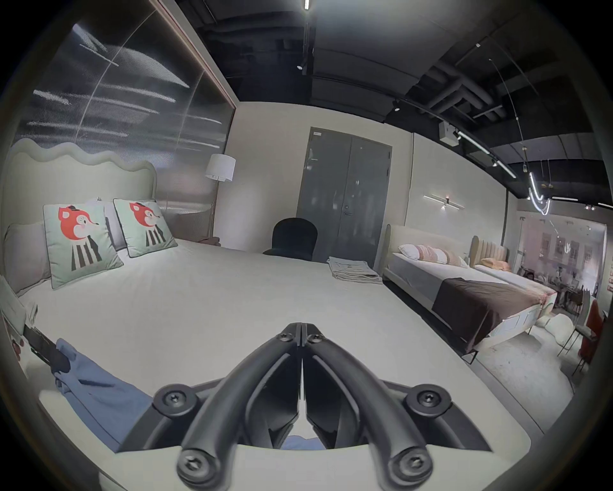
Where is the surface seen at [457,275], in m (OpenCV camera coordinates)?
(1.732, 0.330, 1.592)

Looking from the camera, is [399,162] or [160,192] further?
[399,162]

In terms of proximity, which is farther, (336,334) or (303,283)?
(303,283)

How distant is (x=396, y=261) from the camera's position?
2.453m

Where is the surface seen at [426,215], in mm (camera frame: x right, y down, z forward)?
(2175, -568, 2814)

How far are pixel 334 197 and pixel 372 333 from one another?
249.5 centimetres

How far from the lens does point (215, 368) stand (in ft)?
0.956

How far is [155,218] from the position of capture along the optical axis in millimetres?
928

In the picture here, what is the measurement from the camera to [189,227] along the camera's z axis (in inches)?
80.80

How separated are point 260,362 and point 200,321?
0.481 m

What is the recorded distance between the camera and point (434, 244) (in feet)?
8.767

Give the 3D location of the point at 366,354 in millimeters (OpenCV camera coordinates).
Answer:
(160, 289, 413)

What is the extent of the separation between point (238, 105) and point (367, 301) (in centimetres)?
348.2

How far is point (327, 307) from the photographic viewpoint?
2.183 ft

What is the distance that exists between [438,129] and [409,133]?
85.2 cm

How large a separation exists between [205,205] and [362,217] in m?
2.444

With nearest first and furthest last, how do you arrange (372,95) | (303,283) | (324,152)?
(303,283)
(372,95)
(324,152)

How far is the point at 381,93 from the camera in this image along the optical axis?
1781 millimetres

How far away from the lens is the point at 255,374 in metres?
0.062

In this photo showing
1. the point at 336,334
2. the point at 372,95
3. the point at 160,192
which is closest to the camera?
the point at 336,334

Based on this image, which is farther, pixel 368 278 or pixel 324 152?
pixel 324 152

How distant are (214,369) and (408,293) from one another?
88.68 inches

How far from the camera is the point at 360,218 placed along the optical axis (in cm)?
284.3
